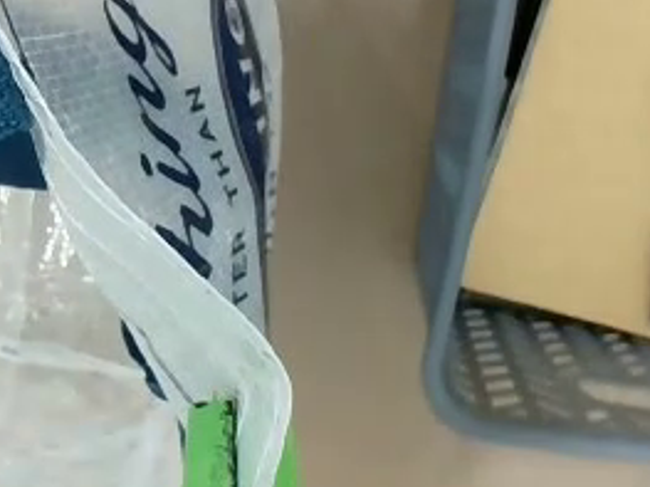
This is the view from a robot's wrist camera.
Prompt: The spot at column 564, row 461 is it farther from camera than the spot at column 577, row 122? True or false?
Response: true

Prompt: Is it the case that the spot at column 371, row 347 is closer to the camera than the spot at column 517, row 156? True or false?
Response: false

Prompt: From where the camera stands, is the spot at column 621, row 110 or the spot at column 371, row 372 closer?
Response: spot at column 621, row 110

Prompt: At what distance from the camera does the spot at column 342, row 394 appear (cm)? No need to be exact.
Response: 41

